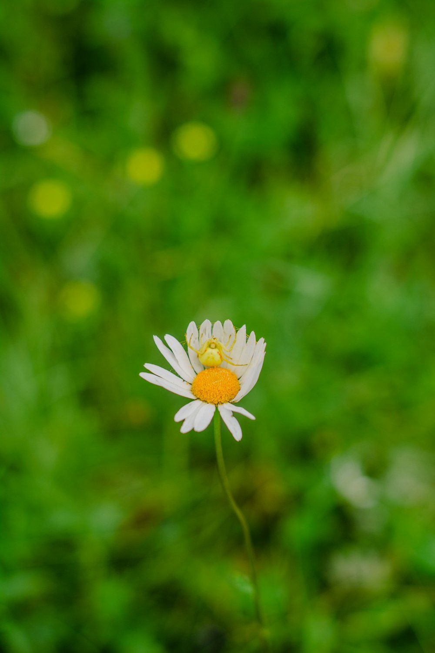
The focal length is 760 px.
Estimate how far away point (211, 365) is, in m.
0.228
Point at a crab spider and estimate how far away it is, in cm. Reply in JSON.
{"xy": [214, 352], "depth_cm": 22.4}
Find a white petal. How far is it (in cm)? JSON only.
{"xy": [252, 373], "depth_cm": 21.4}
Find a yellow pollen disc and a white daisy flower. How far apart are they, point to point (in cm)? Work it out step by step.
Yellow pollen disc: at (216, 385), depth ~ 22.0 cm
White daisy flower: at (209, 372), depth ~ 22.5 cm
Difference in the image plane ~ 0.4 cm
Depth difference = 22.5 - 22.0 = 0.5 cm
Straight-line distance = sqrt(difference in the image plane**2 + depth difference**2) = sqrt(0.4**2 + 0.5**2) = 0.6 cm
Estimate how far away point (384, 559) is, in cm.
33.5
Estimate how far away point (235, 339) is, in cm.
23.7
